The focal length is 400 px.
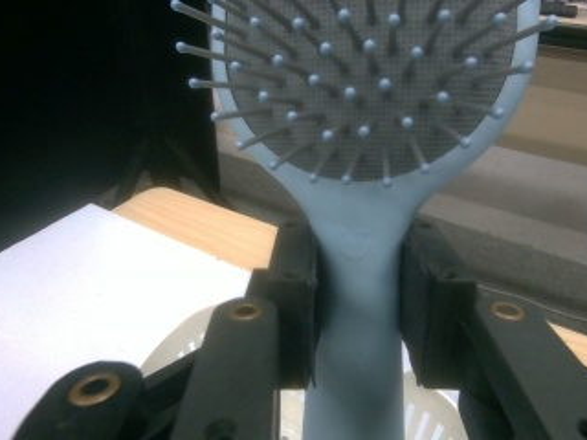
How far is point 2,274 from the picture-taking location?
15.93 inches

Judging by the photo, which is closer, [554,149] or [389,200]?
[389,200]

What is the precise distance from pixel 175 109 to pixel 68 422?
154.8 cm

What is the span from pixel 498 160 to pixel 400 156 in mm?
2259

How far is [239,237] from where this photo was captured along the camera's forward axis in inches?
18.85

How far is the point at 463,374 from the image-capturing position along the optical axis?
0.243 feet

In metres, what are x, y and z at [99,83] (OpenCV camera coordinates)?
(-0.581, -0.413, 1.235)

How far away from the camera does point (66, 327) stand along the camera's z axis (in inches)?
13.86

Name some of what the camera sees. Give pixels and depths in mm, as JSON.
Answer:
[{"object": "pale blue hairbrush", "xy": [362, 129], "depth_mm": 81}]

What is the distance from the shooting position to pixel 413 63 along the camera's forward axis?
76 millimetres

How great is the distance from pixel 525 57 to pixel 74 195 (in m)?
1.424

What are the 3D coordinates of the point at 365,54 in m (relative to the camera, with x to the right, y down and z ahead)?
(0.014, -0.032, 0.077)

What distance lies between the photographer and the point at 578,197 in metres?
1.757

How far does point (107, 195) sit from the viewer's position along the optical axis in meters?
1.411

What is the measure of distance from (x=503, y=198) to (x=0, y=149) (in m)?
1.843

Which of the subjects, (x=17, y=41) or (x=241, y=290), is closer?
(x=241, y=290)

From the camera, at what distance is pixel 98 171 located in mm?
1343

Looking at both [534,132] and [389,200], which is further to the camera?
[534,132]
